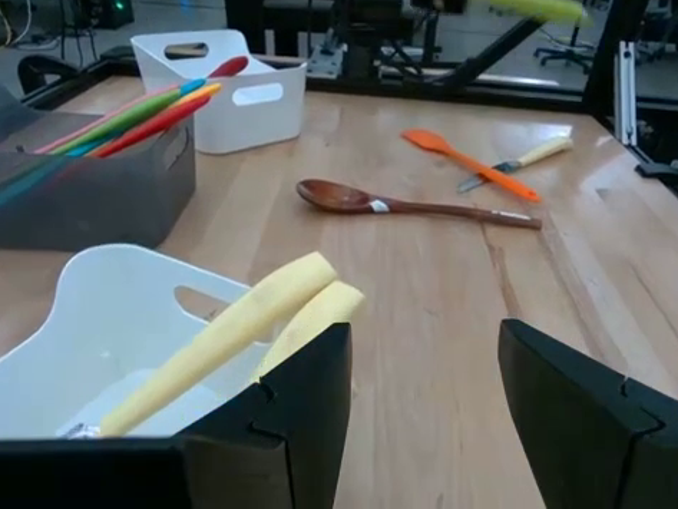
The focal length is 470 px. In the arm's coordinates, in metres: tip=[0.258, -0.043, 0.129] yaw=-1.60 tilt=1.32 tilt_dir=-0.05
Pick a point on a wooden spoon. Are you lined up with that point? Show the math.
Wooden spoon: at (328, 195)
Spot straight below the gripper: below the picture
Gap right in the picture ~ -0.046 m
Gap up in the picture ~ 0.297 m
Picture right, in the arm's axes = (cos(yaw), sin(yaw)) = (cos(-1.60), sin(-1.60)) = (-0.029, -1.000)
Picture up, in the arm's axes = (-sin(yaw), cos(yaw)) = (1.000, -0.029)
Move = gap right * picture right + gap up * picture up = -0.046 * (-0.029, -1.000) + 0.297 * (1.000, -0.029) = (0.298, 0.037) m
Target = tip + move = (0.258, -0.043) + (0.298, 0.037) = (0.556, -0.006) m
Length of the move = sqrt(0.298**2 + 0.037**2) = 0.300 m
Lined up (within 0.02 m)? 0.300 >= 0.02, so no
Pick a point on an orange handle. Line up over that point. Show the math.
Orange handle: at (466, 159)
Spot straight below the gripper: below the picture
Gap right in the picture ~ 0.096 m
Gap up in the picture ~ 0.407 m
Picture right, in the arm's axes = (cos(yaw), sin(yaw)) = (cos(-1.60), sin(-1.60)) = (-0.029, -1.000)
Picture up, in the arm's axes = (-sin(yaw), cos(yaw)) = (1.000, -0.029)
Move = gap right * picture right + gap up * picture up = 0.096 * (-0.029, -1.000) + 0.407 * (1.000, -0.029) = (0.404, -0.108) m
Target = tip + move = (0.258, -0.043) + (0.404, -0.108) = (0.662, -0.151) m
Length of the move = sqrt(0.404**2 + (-0.108)**2) = 0.418 m
Lined up to begin with (within 0.02 m)? 0.418 >= 0.02, so no
